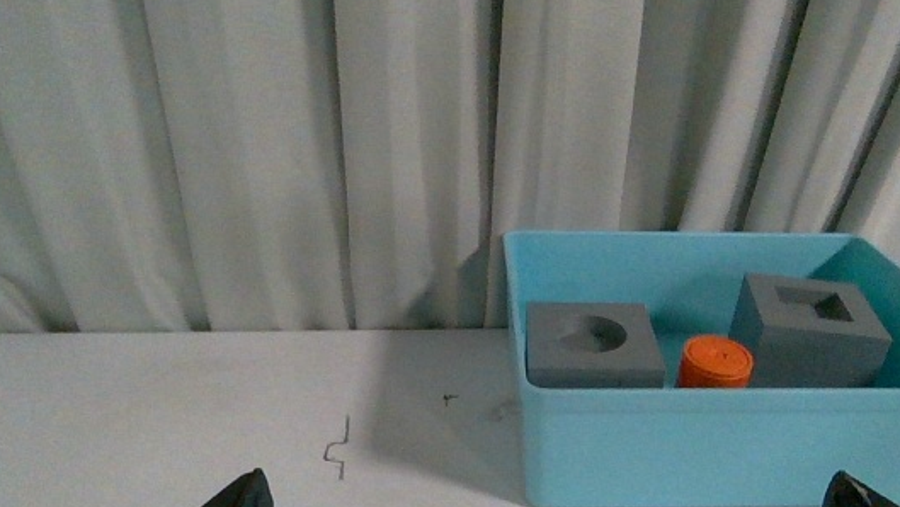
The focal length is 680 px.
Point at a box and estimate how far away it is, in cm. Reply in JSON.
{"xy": [744, 438], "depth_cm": 41.0}
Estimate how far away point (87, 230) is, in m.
0.564
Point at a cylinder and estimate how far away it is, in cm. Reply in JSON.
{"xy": [718, 361], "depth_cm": 46.3}
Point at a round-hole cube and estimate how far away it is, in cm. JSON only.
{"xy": [594, 346], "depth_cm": 47.6}
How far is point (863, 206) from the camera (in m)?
0.591
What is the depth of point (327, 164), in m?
0.552
